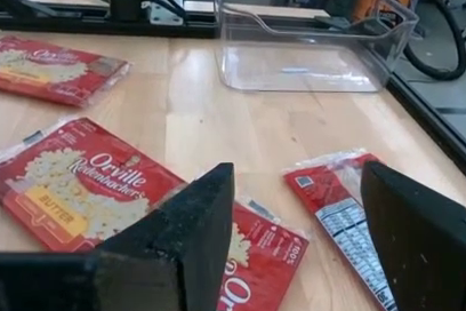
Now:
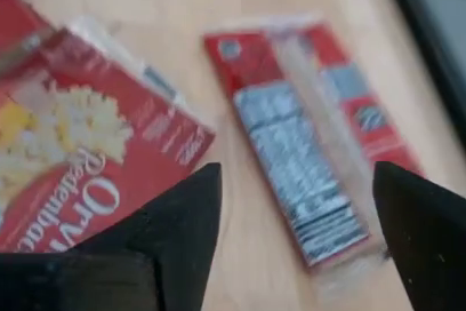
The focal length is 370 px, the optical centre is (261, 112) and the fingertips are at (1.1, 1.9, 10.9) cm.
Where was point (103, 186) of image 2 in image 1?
[237, 283]
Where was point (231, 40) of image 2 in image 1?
[303, 175]
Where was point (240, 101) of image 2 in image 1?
[320, 216]
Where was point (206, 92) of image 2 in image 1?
[294, 213]
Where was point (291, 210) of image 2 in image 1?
[380, 294]
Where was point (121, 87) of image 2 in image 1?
[237, 215]
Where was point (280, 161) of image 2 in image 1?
[362, 257]
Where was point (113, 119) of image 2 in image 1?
[236, 236]
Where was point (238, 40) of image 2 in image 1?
[308, 174]
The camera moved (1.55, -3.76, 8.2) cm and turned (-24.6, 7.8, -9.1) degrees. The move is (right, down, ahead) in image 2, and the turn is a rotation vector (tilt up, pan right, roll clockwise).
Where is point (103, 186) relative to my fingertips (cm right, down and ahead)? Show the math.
Same point in image 1: (237, 283)
Lens distortion: small
With the camera's turn undone = (237, 283) rotated by (24.6, -7.8, 9.1) degrees = (177, 106)
Parallax in y = 106 - 186 = -80 px
Pixels from centre = 106 - 112 = -6 px
Depth = (focal length * move down - pixels from centre * move ahead) / parallax = (370 * (-3.76) - (-6) * 8.2) / (-80) = (-1391.2 - (-49.2)) / (-80) = -1342 / (-80) = 16.8 cm
Right of the camera = (x - centre x) * depth / focal length = (103 - 261) * 16.8 / 370 = -7.2 cm
Down from the camera = (y - centre y) * depth / focal length = (186 - 112) * 16.8 / 370 = 3.4 cm
From the fingertips = (right, down, depth) - fingertips = (-7.2, 3.4, 16.8) - (1.1, 1.9, 10.9) = (-8.3, 1.5, 5.9) cm
Is that point where the fingertips would close? no
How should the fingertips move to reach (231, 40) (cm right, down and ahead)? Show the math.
Same point in image 1: (303, 175)
Lens distortion: small
With the camera's turn undone = (303, 175) rotated by (24.6, -7.8, 9.1) degrees = (254, 16)
Parallax in y = 16 - 40 = -24 px
Pixels from centre = 16 - 112 = -96 px
Depth = (focal length * move down - pixels from centre * move ahead) / parallax = (370 * (-3.76) - (-96) * 8.2) / (-24) = (-1391.2 - (-787.2)) / (-24) = -604 / (-24) = 25.2 cm
Right of the camera = (x - centre x) * depth / focal length = (231 - 261) * 25.2 / 370 = -2.0 cm
Down from the camera = (y - centre y) * depth / focal length = (40 - 112) * 25.2 / 370 = -4.9 cm
From the fingertips = (right, down, depth) - fingertips = (-2.0, -4.9, 25.2) - (1.1, 1.9, 10.9) = (-3.1, -6.8, 14.3) cm
Is that point where the fingertips would close? no
